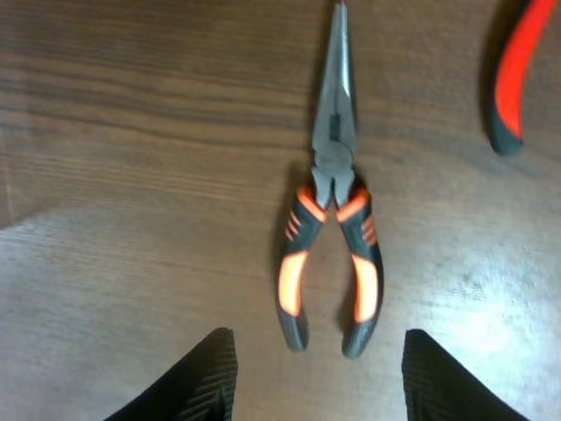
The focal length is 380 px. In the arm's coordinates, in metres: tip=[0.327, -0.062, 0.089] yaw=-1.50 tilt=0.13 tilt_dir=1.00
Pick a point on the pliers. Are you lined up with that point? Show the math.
Pliers: pixel (334, 132)
Going straight down, the gripper lands at: (336, 222)
Error right in the image ~ -0.001 m
Error up in the image ~ 0.040 m
Image right, in the arm's axes = (cos(yaw), sin(yaw)) = (cos(-1.50), sin(-1.50)) = (0.071, -0.997)
Image up, in the arm's axes = (-sin(yaw), cos(yaw)) = (0.997, 0.071)
Move = error right * image right + error up * image up = -0.001 * (0.071, -0.997) + 0.040 * (0.997, 0.071) = (0.040, 0.004) m
Target = tip + move = (0.327, -0.062) + (0.040, 0.004) = (0.367, -0.058) m
Distance to move = sqrt(0.040**2 + 0.004**2) = 0.040 m
Lined up (within 0.02 m)? 0.040 >= 0.02, so no
